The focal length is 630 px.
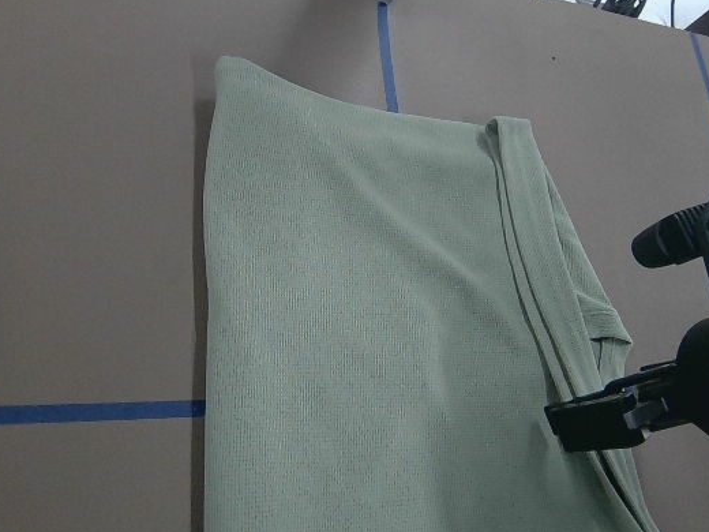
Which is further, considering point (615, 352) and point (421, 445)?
point (615, 352)

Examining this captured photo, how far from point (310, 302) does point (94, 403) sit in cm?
14.9

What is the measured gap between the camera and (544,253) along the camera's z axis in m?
0.523

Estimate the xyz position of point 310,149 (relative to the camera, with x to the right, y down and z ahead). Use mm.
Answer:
(-33, -87, 473)

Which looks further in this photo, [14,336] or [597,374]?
[597,374]

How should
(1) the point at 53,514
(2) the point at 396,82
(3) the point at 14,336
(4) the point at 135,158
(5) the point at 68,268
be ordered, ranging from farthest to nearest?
(2) the point at 396,82, (4) the point at 135,158, (5) the point at 68,268, (3) the point at 14,336, (1) the point at 53,514

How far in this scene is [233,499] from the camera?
1.199ft

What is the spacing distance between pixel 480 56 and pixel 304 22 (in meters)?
0.171

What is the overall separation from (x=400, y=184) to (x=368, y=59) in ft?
0.388

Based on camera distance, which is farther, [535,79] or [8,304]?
[535,79]

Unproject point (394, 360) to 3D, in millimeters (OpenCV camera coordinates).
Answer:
(28, 66, 441)

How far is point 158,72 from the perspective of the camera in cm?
44.9

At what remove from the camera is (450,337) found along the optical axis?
0.466 meters

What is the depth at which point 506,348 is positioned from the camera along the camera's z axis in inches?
18.95

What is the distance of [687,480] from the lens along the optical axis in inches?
20.06

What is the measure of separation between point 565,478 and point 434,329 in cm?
14.0

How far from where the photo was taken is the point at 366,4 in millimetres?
552

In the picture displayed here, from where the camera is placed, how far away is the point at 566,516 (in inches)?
17.72

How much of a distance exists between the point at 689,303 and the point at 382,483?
0.348 m

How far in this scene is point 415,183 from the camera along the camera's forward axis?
0.503 meters

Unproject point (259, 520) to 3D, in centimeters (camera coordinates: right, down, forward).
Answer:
(-5.5, 14.7, 36.7)

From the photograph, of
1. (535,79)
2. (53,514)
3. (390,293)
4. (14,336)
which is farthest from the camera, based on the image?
(535,79)

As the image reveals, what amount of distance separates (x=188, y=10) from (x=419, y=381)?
1.068ft
